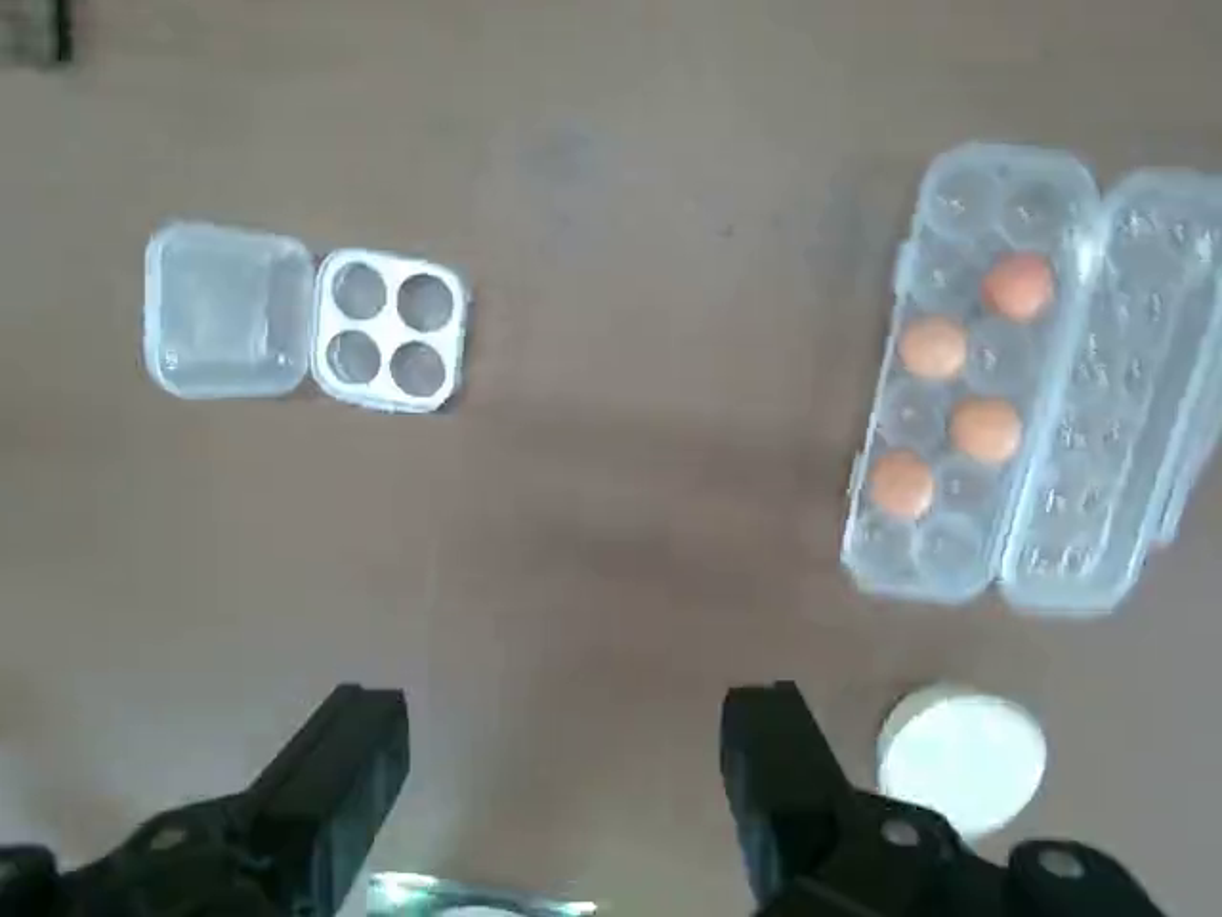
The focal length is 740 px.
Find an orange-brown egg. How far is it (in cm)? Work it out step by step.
Location: (902, 478)
Edges: (901, 451), (901, 518)
Apparent size = 518 - 451 = 67 px
Real size ~ 4.8 cm
Depth = focal length * real size / apparent size = 740 * 4.8 / 67 = 53.0 cm
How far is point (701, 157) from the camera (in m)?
0.507
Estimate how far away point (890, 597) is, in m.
0.575
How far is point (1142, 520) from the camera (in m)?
0.540
